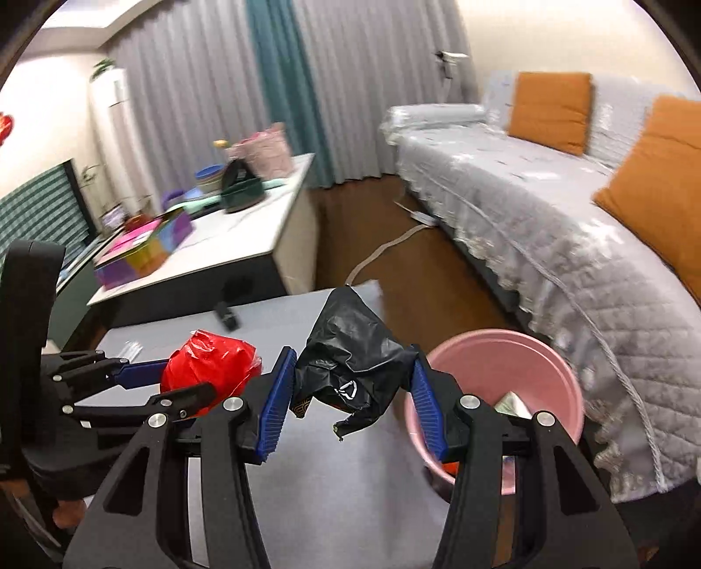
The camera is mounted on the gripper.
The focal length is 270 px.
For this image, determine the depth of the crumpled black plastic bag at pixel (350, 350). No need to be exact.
11 centimeters.

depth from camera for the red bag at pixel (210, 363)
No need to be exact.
16 centimeters.

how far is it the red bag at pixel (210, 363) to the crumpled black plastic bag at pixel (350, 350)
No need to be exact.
11 centimeters.

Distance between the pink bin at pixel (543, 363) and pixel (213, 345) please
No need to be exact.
43 centimeters.

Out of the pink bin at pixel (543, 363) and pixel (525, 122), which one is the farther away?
Pixel (525, 122).

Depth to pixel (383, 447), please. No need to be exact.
26 centimeters.

